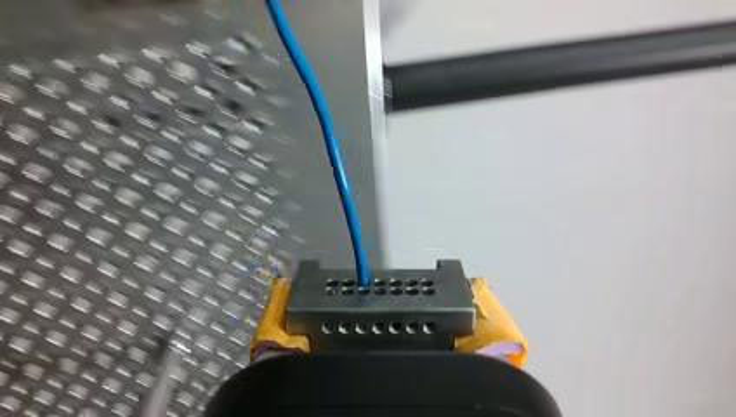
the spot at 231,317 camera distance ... 31.2cm
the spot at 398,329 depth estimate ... 11.2cm
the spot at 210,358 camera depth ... 32.2cm
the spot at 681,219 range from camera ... 38.9cm
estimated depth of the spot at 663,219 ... 38.6cm
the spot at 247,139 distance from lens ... 27.0cm
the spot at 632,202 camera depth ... 37.6cm
